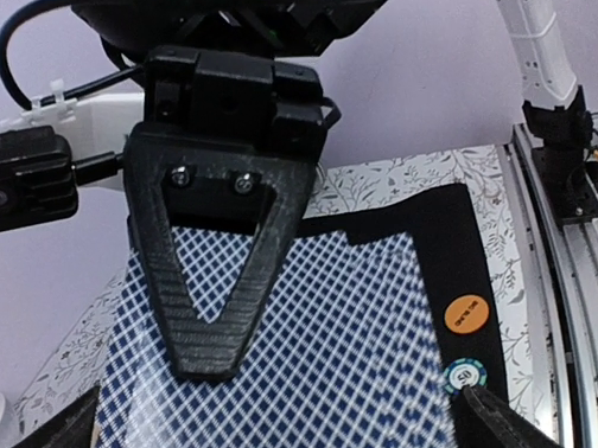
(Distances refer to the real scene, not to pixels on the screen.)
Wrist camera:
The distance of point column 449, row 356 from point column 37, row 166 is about 37.8 cm.
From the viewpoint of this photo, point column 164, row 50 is 12.6 cm away.
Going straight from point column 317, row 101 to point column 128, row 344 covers 10.1 cm.
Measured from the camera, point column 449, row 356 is 37.0 cm away.
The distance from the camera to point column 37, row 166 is 12.4 cm.
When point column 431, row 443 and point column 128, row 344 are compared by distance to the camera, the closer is point column 431, row 443.
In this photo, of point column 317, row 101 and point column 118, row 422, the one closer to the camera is point column 118, row 422.
